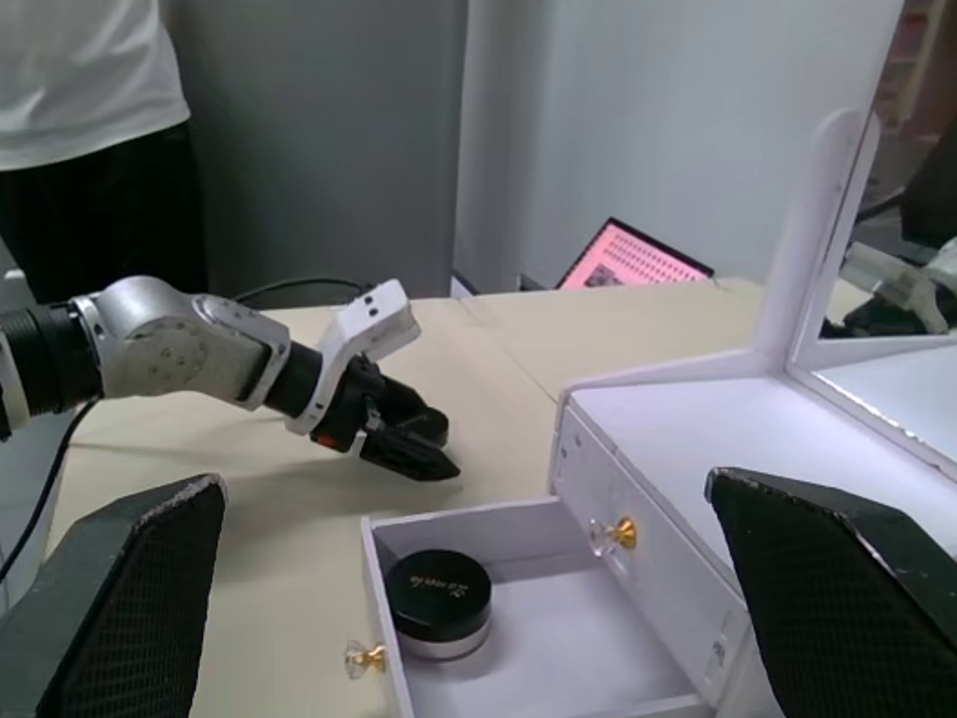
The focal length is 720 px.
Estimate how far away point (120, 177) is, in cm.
100.8
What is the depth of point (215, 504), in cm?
10.0
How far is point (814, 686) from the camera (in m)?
0.079
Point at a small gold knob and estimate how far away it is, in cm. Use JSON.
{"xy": [362, 658], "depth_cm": 30.9}
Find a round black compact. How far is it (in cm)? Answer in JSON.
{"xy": [438, 589], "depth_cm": 34.3}
